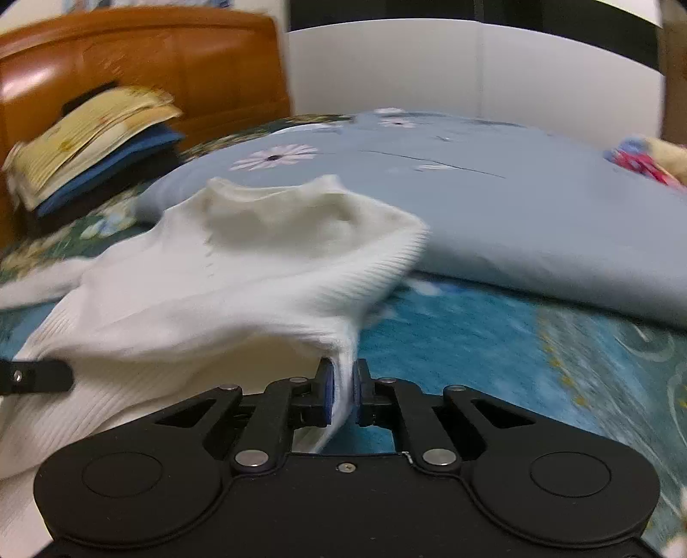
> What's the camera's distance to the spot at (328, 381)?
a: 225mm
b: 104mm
b
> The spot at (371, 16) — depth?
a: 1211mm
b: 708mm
a
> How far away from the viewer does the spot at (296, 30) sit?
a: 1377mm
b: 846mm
a
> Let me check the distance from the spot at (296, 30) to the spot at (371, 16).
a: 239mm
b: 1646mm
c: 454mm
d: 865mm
c
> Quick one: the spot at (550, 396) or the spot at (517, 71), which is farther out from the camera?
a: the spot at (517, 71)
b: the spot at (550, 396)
a
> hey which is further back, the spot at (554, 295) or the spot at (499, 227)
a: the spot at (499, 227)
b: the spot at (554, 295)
a
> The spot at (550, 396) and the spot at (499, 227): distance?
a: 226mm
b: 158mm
b
